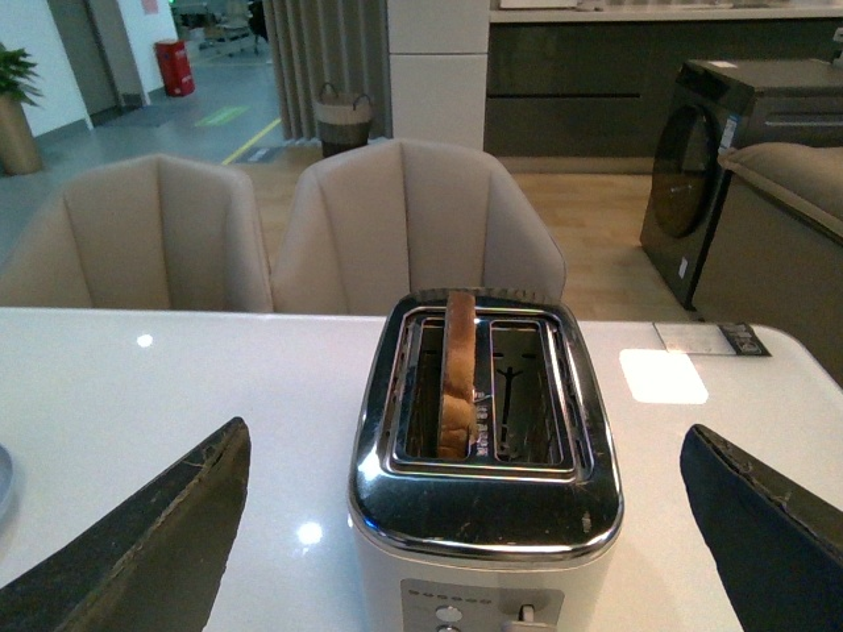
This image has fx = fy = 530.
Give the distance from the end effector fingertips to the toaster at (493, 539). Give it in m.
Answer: 0.177
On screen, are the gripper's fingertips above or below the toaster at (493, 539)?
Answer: above
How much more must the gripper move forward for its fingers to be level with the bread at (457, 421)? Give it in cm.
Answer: 16.9
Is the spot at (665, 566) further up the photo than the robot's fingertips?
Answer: no
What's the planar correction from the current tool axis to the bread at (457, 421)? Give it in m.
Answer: 0.013 right / 0.141 down
